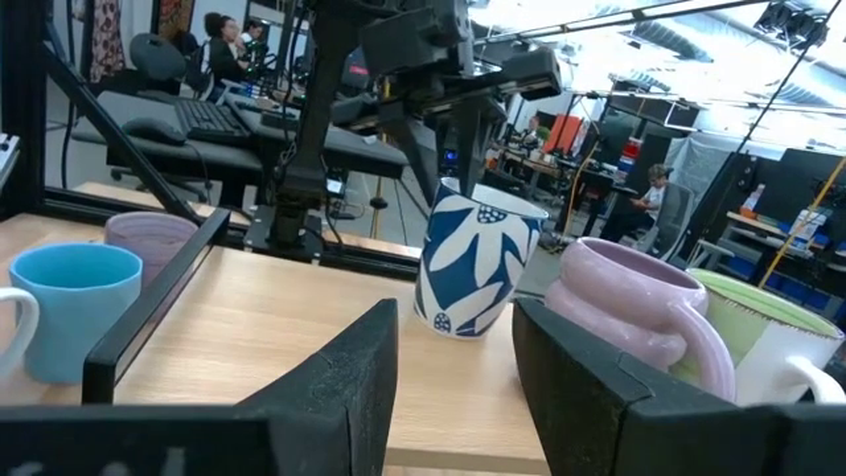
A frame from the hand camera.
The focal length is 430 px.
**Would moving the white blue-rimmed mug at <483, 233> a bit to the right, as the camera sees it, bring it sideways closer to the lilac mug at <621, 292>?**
yes

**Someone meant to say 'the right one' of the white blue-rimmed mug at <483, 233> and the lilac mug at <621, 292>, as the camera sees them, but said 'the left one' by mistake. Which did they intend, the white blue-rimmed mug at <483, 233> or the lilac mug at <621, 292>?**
the lilac mug

